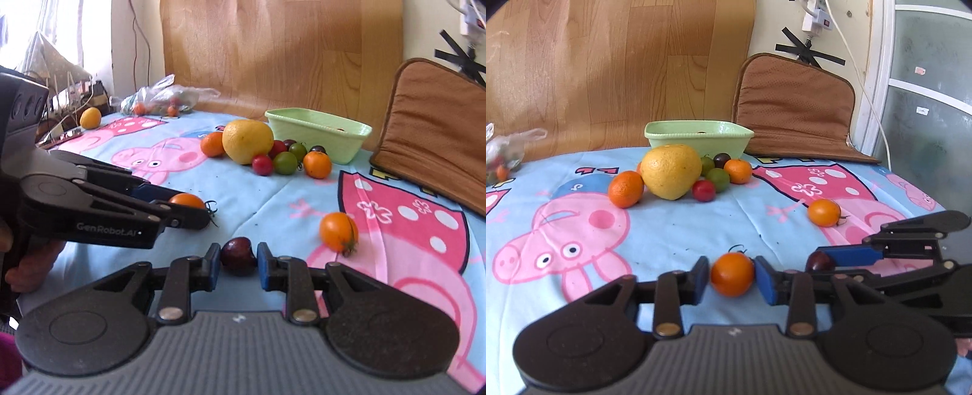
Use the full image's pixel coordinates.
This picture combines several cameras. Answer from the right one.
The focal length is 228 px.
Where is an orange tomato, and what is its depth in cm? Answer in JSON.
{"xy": [733, 274], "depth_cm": 13.7}
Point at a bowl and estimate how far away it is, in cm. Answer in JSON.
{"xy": [698, 138], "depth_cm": 30.3}
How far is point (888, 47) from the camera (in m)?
0.423
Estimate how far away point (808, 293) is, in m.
0.083
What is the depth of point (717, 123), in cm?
45.5
